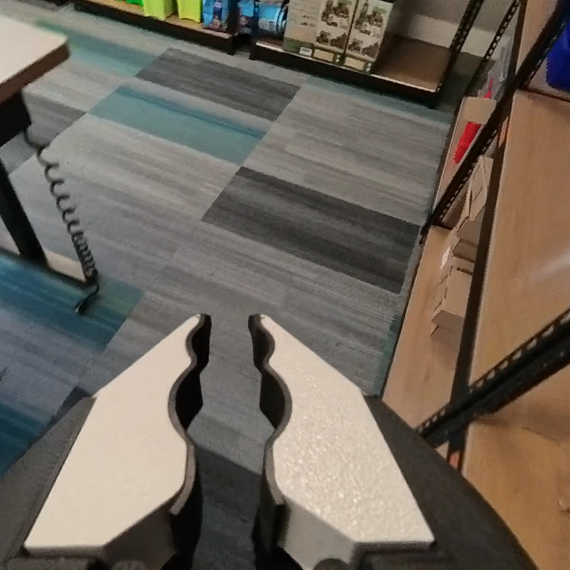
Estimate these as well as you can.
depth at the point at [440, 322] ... 55in
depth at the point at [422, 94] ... 108in
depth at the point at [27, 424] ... 43in
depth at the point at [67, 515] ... 2in
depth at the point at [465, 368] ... 29in
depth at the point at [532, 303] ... 34in
